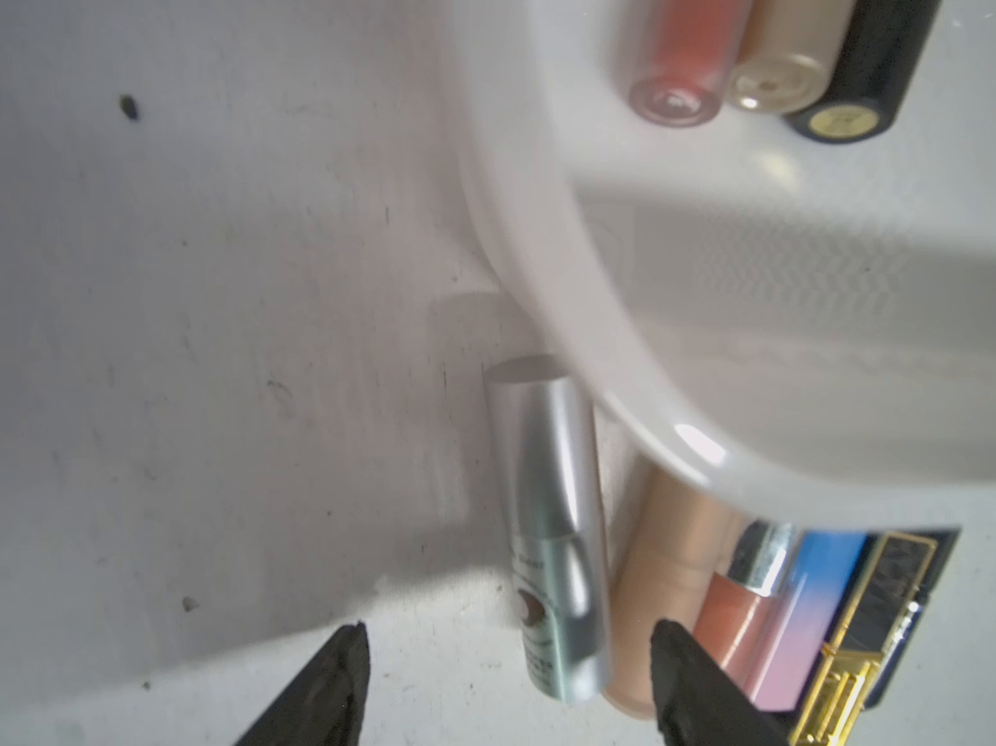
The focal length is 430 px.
Input: Does the pink gloss tube seen at <701, 13> lie closer than 2 inches to the tips of the claw? Write 1 for yes and 0 for no.
Output: 0
Input: Does the hand have to go higher or lower in its camera image to point at the silver tube seen at <539, 405>?
Output: Nudge it up.
Input: Left or right of the claw is the silver tube seen at <539, 405>?
Output: Right.
